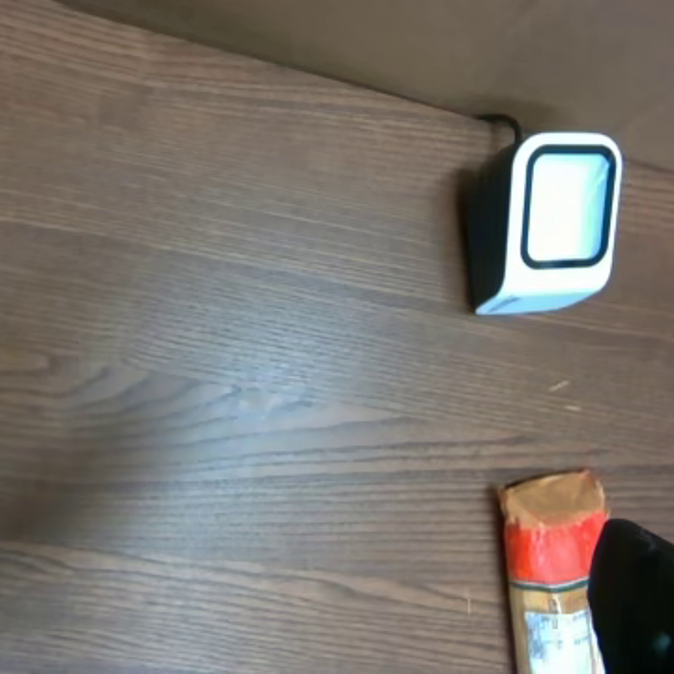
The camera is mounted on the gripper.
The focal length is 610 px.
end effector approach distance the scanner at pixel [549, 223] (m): 0.347
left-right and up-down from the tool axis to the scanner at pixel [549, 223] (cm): right: 20.2 and down: 4.2
